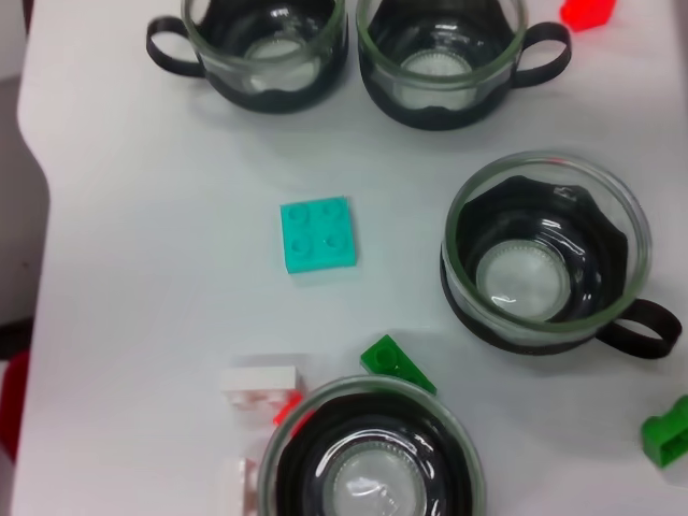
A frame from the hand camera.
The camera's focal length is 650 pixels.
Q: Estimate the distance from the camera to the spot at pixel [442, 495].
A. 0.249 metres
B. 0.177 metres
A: A. 0.249 metres
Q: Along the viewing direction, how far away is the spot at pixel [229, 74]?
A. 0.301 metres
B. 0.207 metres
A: A. 0.301 metres
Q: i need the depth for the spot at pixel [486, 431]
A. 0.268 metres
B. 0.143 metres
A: A. 0.268 metres
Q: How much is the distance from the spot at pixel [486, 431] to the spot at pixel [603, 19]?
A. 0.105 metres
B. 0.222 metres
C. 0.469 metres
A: B. 0.222 metres
